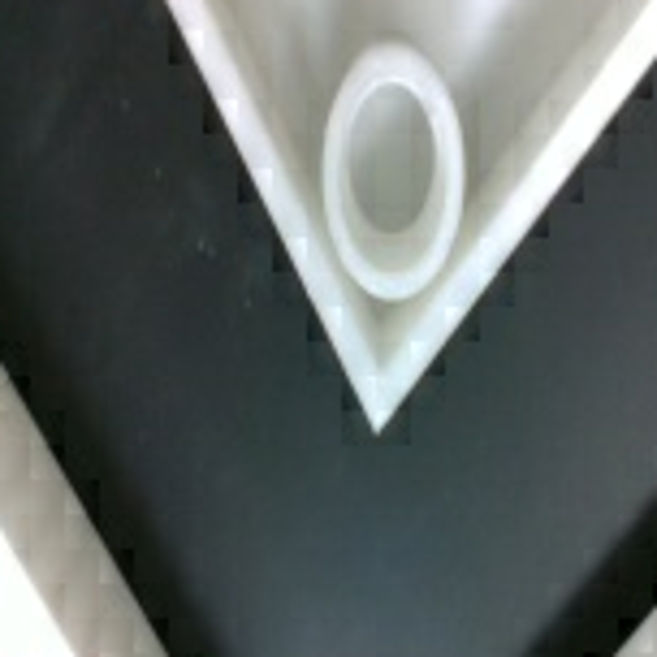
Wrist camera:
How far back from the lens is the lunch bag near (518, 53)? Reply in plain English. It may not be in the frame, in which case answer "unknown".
unknown

